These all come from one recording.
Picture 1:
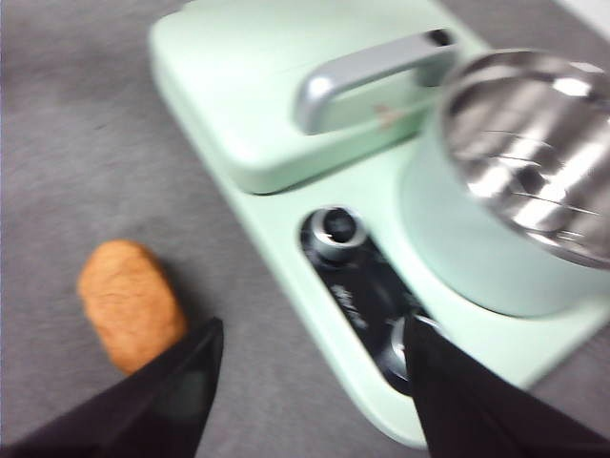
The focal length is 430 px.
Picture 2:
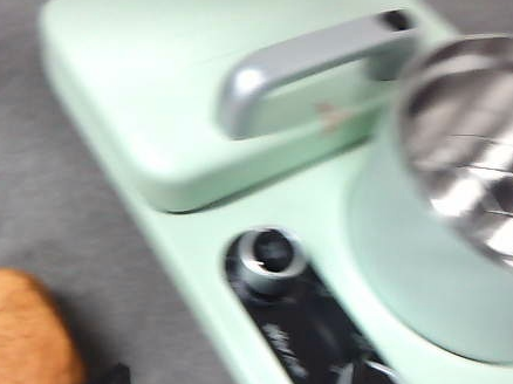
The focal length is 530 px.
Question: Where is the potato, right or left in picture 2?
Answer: left

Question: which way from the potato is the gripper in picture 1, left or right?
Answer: right

